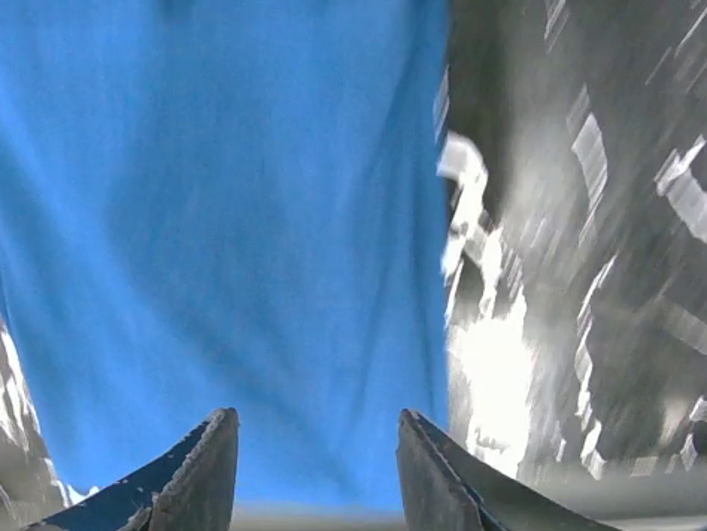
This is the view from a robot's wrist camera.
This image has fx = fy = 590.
| the blue cloth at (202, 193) left/right of gripper | left |
| forward distance from the jaw tips along the gripper's axis to the blue cloth (mm) | 115 |
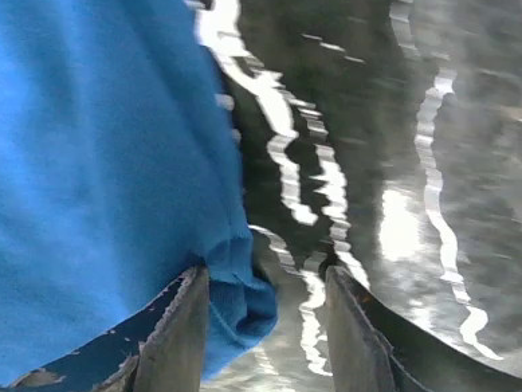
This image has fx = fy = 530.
| the blue cloth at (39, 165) left/right of gripper | left |
| forward distance from the jaw tips along the gripper's axis to the blue cloth (mm) | 10 |
